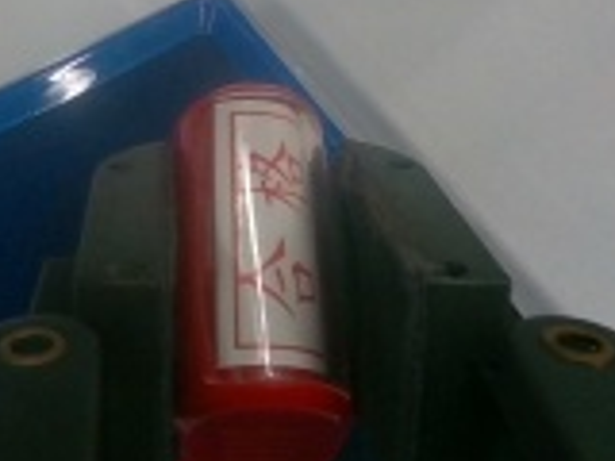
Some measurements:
Of the surface at (x=178, y=416) and the surface at (x=555, y=251), the one in front from the camera's view is the surface at (x=178, y=416).
The segment joining the surface at (x=486, y=132) and the surface at (x=578, y=436) has a length of 13 centimeters.
In camera coordinates, the surface at (x=578, y=436) has a depth of 7 centimeters.
Judging by eye, the surface at (x=551, y=416) is 7 centimeters from the camera.
The depth of the surface at (x=1, y=286) is 14 centimeters.
The estimated depth of the surface at (x=486, y=132) from the camera is 18 centimeters.
Measured point to point, the surface at (x=1, y=286) and the surface at (x=551, y=416) are 10 centimeters apart.
